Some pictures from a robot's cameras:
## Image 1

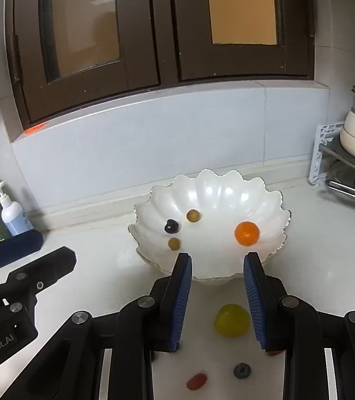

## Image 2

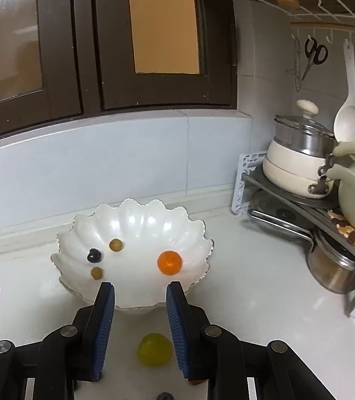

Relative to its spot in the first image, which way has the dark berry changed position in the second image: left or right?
left
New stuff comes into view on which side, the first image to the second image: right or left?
right
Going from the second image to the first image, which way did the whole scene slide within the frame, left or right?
right
